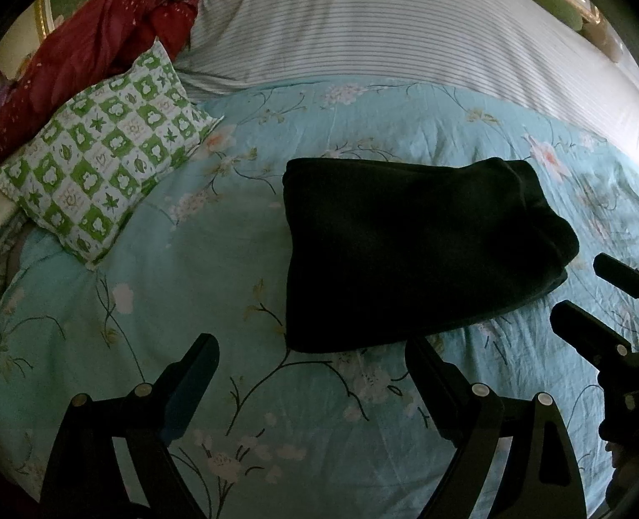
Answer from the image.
Say the depth of the surface at (190,394). 3.0 in.
Guess how far the surface at (396,152) is from the lens. 12.1 in.
Point to a light blue floral bedsheet, then give the depth in inches. (217,277), 8.9 in
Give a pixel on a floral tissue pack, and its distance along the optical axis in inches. Can't see any floral tissue pack.
